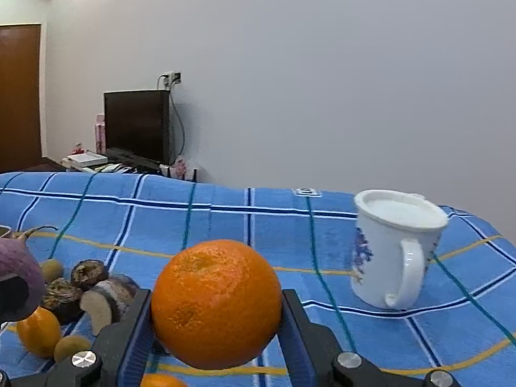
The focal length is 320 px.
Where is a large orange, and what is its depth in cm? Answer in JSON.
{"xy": [217, 304], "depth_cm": 9.4}
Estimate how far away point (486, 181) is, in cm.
81.6
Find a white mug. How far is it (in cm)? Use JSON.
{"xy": [394, 252], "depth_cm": 25.1}
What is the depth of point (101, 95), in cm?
254.0
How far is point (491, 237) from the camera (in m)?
0.296
